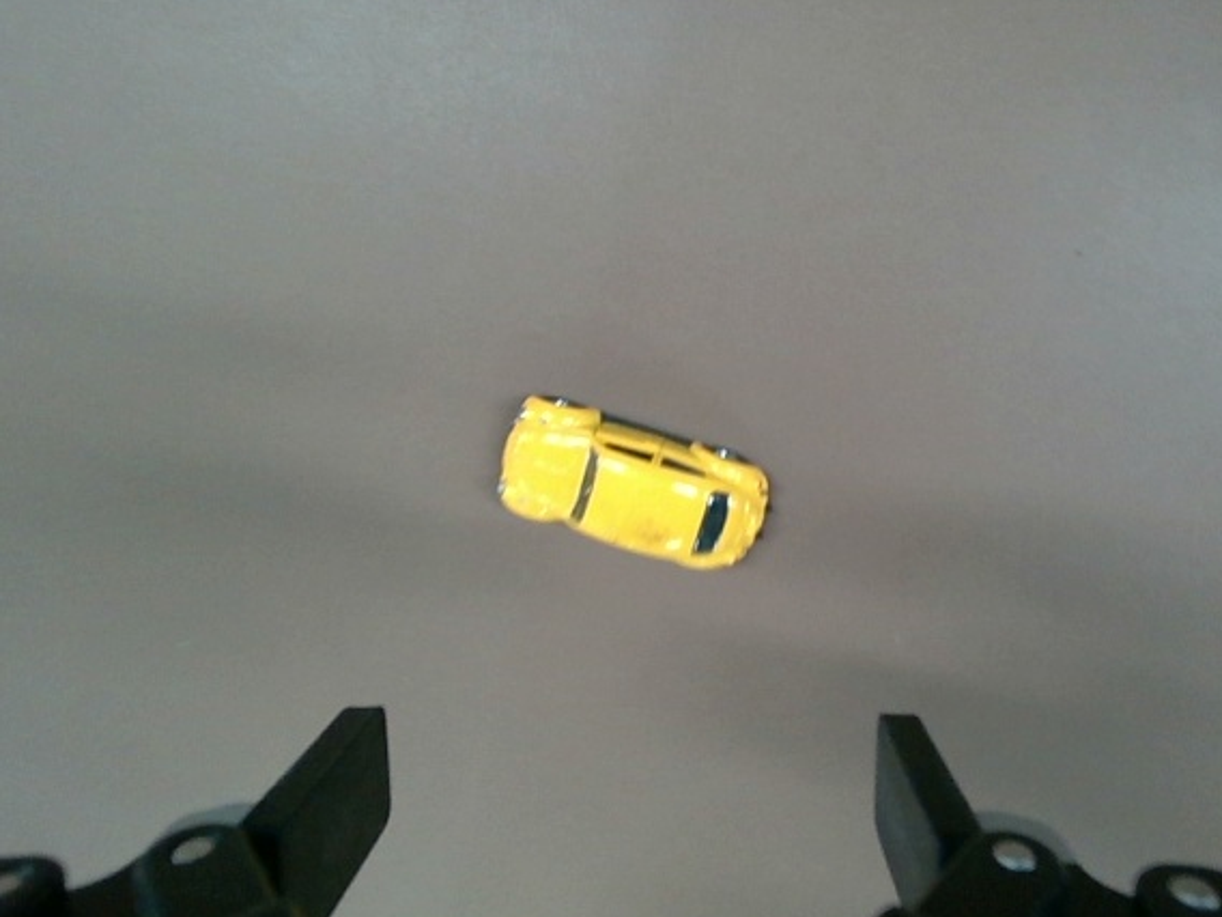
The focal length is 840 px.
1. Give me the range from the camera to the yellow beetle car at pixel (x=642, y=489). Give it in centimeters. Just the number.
31.8
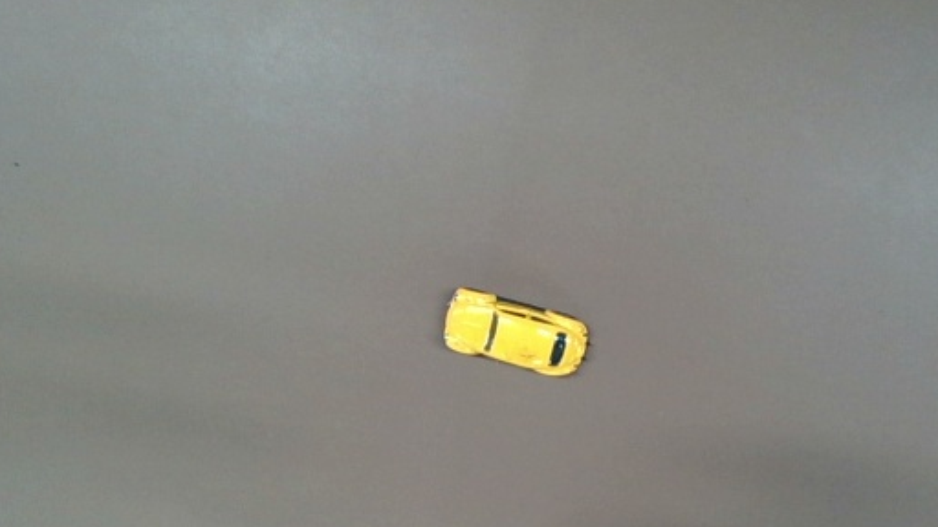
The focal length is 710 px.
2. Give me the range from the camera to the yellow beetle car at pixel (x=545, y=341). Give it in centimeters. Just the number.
52.3
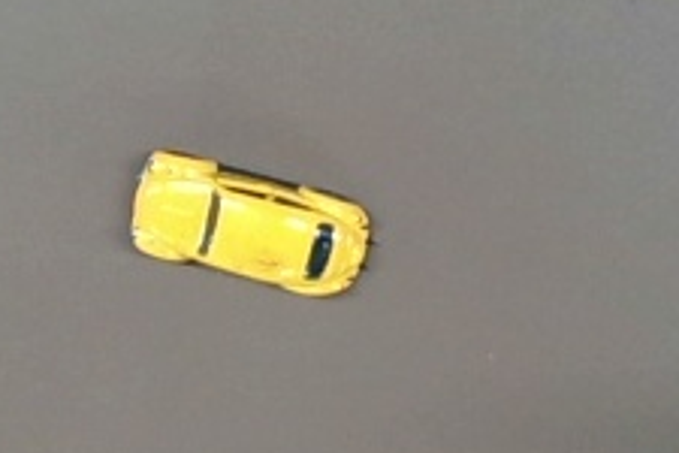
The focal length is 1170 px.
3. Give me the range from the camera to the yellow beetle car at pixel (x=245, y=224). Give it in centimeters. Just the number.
51.6
